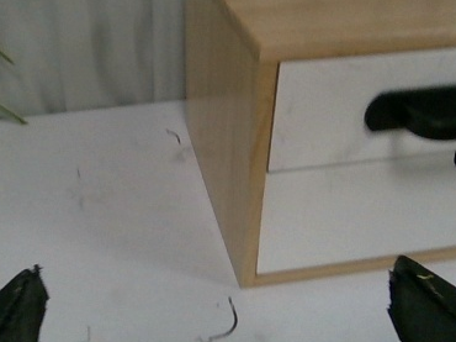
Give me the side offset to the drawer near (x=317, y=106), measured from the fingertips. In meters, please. 0.090 meters to the right or so.
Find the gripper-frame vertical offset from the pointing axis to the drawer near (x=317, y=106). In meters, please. Go 0.055 meters down.
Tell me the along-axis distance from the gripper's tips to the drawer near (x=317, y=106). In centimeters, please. 20.1 centimeters forward.
